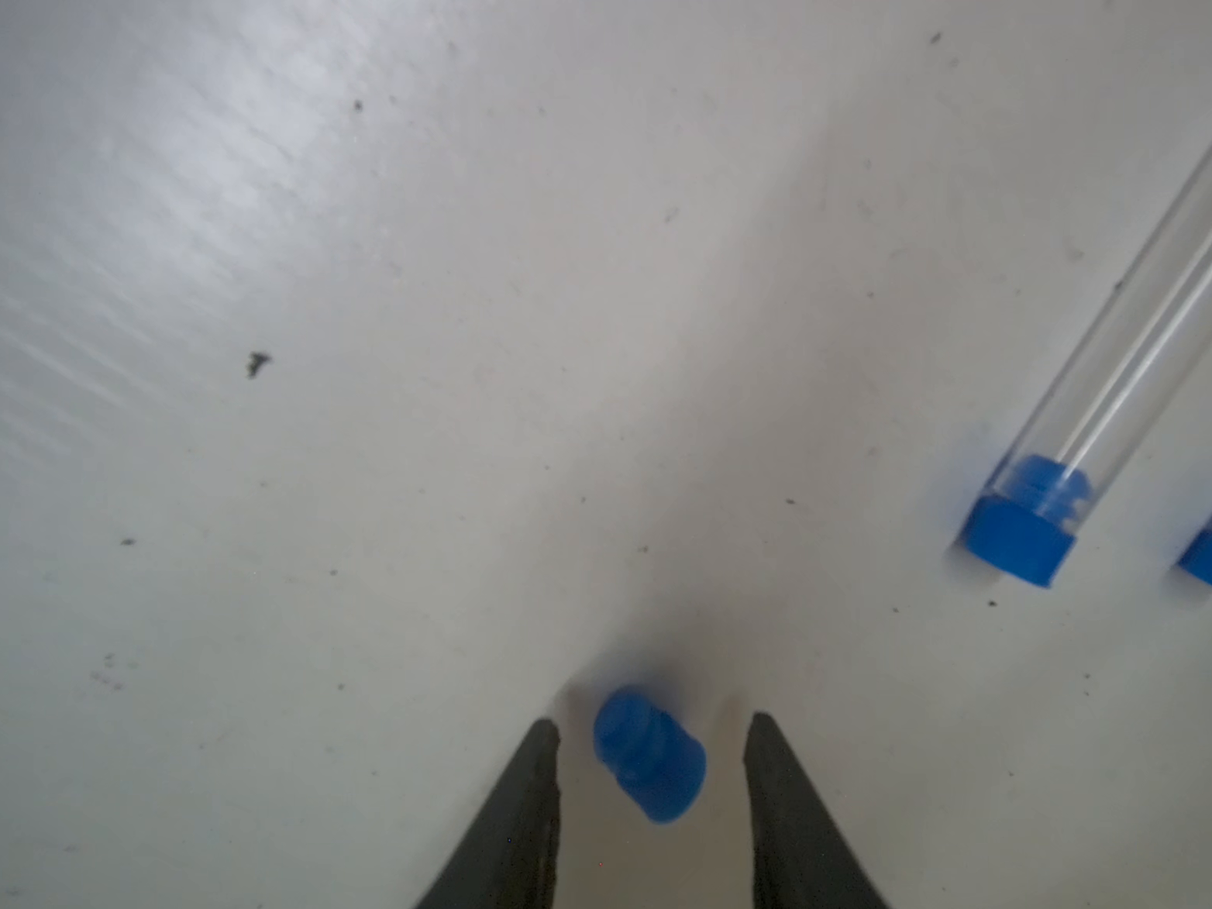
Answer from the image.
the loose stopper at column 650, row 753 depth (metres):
0.099
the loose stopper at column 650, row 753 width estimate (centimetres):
1.6
